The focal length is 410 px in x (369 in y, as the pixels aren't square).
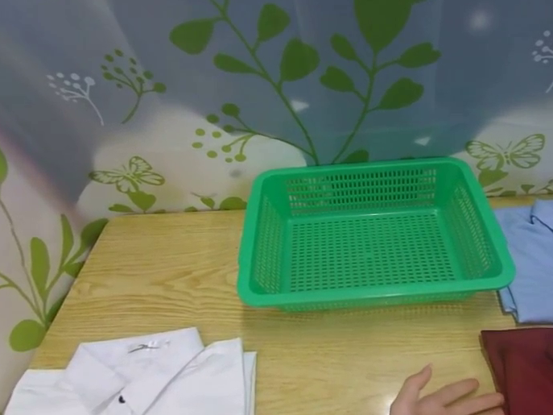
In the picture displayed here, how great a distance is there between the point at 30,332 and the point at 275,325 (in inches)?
12.72

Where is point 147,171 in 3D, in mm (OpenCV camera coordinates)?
(-205, -66, 701)

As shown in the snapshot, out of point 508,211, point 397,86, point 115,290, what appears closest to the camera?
point 397,86

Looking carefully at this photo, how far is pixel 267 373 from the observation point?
0.540 m

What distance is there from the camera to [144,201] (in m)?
0.762

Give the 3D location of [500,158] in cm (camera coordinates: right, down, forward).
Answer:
(34.9, -8.4, 58.5)

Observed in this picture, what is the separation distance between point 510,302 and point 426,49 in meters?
0.390

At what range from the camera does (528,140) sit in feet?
1.761

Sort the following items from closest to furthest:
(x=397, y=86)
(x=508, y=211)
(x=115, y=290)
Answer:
(x=397, y=86), (x=508, y=211), (x=115, y=290)

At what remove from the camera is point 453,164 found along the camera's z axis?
0.603 m

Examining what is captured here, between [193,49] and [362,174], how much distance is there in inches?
12.61

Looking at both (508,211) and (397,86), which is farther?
(508,211)

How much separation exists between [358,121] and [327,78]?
0.301 ft

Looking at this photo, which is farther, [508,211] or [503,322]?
[508,211]

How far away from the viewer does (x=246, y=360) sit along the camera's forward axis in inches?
21.49

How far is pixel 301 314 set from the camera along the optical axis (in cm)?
58.6

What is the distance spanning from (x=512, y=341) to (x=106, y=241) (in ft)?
2.212

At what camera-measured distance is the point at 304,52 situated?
1.596ft

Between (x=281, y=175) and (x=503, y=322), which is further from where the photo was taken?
(x=281, y=175)

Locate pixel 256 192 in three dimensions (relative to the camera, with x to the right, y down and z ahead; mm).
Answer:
(-29, -25, 633)

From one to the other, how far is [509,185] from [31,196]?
2.437 ft

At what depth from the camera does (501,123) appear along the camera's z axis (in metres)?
0.540

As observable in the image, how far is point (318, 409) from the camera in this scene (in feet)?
1.630
